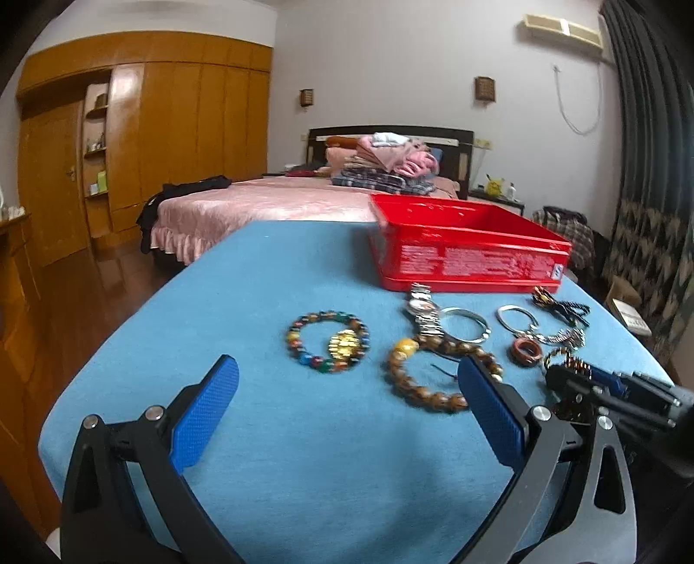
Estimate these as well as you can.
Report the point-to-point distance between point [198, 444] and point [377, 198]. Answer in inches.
Roughly 16.6 in.
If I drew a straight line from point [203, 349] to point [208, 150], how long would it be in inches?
Roughly 133.6 in.
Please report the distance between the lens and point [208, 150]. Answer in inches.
Roughly 103.8 in.
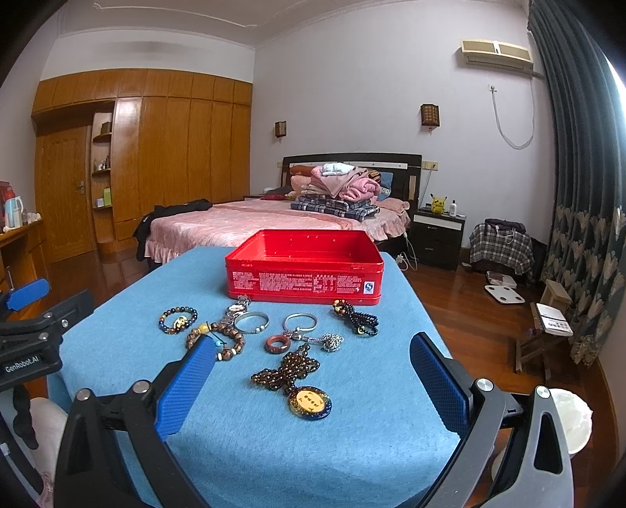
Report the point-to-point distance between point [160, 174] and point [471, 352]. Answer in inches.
Roughly 143.2 in.
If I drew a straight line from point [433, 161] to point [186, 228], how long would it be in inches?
Roughly 89.2 in.
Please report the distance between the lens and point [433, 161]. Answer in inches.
Roughly 82.7 in.
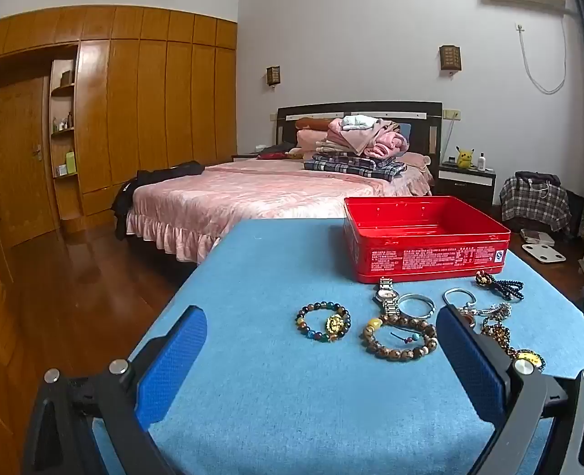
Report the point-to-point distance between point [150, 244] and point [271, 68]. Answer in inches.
Roughly 98.4 in.
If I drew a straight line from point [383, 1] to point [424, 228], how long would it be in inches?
Roughly 111.3 in.
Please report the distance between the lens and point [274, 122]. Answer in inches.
Roughly 130.2 in.
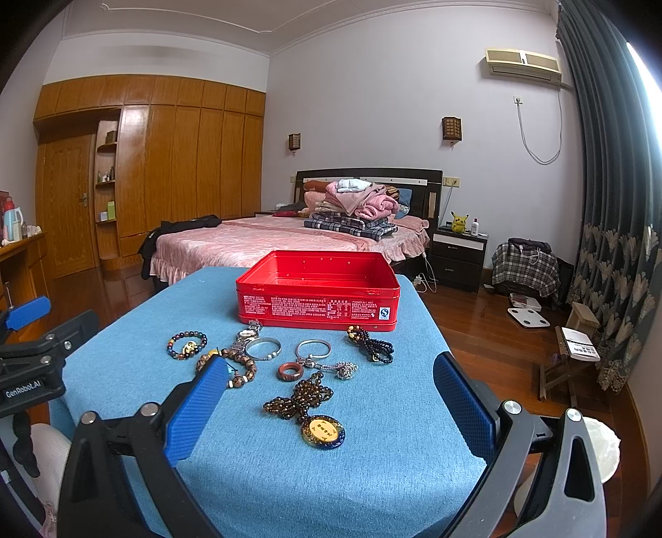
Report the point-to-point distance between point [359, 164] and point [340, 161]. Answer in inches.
Roughly 10.7 in.
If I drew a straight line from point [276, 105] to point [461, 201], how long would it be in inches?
Roughly 120.3 in.
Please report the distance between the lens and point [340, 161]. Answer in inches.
Roughly 111.0 in.
